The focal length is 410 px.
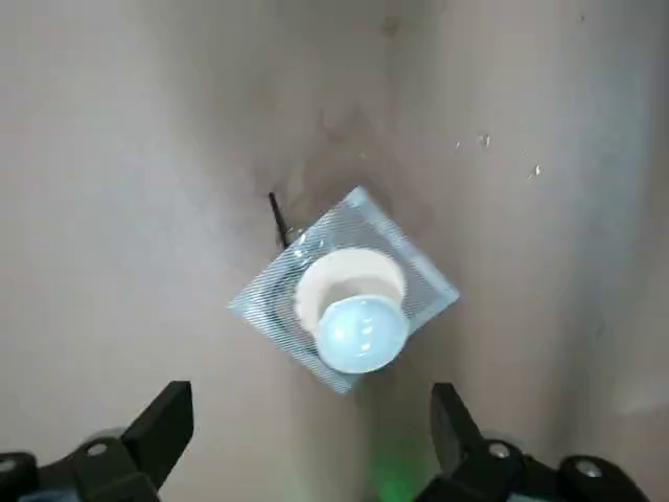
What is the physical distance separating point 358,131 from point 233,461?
1.426 ft

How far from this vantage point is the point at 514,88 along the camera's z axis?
1.305 ft

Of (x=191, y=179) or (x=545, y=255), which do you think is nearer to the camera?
(x=191, y=179)

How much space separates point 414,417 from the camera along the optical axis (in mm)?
550

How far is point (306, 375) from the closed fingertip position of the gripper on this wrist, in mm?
345

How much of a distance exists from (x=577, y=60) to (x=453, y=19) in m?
0.140

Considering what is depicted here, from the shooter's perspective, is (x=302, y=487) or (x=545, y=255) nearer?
(x=545, y=255)

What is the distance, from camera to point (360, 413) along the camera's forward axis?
1.733ft

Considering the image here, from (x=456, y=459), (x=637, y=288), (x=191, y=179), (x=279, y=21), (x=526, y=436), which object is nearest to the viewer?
(x=456, y=459)

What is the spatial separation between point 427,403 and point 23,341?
0.472 m

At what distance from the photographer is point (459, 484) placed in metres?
0.078

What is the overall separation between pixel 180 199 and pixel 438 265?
28.2 centimetres

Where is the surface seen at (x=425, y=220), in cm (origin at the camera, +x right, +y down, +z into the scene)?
(9.6, -3.9, 43.6)

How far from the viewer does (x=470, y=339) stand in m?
0.514

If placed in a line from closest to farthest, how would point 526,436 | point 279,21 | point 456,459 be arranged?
point 456,459 < point 279,21 < point 526,436

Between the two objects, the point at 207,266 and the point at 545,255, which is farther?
the point at 545,255

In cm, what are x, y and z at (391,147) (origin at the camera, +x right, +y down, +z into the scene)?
(5.4, -10.7, 39.8)

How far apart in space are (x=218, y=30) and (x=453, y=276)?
34.3cm

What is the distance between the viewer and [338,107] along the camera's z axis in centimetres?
37.4

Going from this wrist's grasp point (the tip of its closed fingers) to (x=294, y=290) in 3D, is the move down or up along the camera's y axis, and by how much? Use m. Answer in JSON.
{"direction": "up", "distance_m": 0.026}

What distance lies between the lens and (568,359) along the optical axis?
0.564 metres

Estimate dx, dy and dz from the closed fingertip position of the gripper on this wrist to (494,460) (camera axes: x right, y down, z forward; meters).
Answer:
(0.044, -0.004, -0.065)

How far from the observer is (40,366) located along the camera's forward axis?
418mm

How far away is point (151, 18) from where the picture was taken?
0.320 meters

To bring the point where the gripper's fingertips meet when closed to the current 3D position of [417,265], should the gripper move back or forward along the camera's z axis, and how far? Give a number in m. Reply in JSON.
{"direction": "forward", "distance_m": 0.146}

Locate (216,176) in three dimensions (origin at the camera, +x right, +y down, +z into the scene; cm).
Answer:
(-11.1, -7.5, 37.8)

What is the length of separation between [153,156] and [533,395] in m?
0.576
